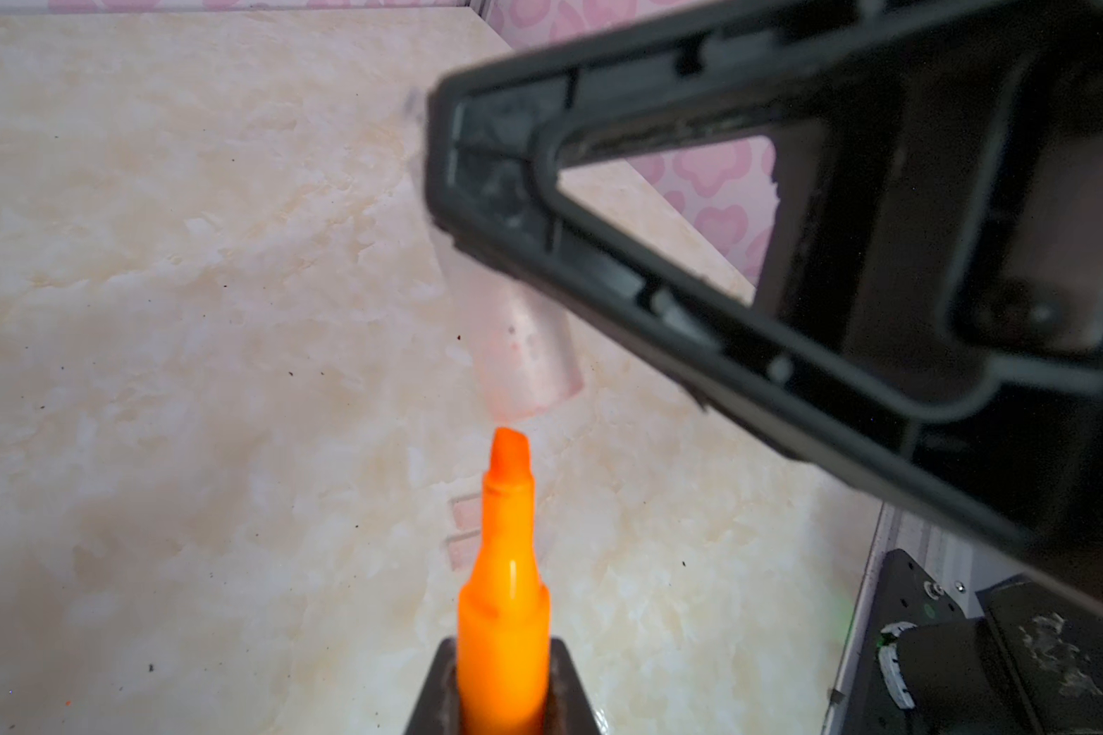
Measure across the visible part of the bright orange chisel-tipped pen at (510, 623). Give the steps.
Actual size ~ 1.3 cm
Edges: (459, 622), (549, 625)
Size in pixels = sqrt((549 - 459)**2 + (625 - 622)**2) = 90 px
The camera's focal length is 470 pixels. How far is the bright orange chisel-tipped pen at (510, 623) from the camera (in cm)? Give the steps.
Depth = focal length * actual size / size in pixels = 470 * 1.3 / 90 = 6.8 cm
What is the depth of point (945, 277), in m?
0.055
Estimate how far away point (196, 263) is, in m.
0.295
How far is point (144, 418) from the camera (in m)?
0.243
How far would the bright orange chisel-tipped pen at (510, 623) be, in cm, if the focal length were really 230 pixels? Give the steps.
Depth = focal length * actual size / size in pixels = 230 * 1.3 / 90 = 3.3 cm
